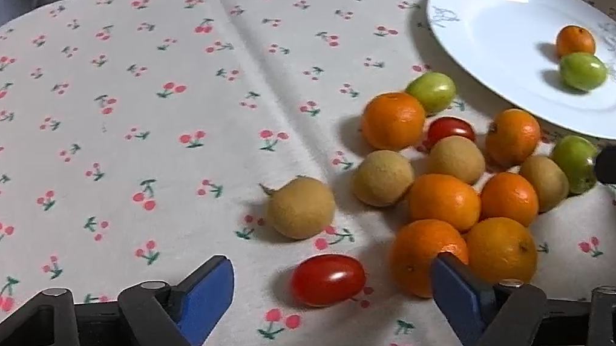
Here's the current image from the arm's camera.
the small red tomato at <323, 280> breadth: 2.1 centimetres
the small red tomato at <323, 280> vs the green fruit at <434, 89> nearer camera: The small red tomato
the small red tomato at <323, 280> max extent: 3.0 centimetres
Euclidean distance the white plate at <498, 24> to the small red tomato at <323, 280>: 25.9 centimetres
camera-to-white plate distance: 33.3 centimetres
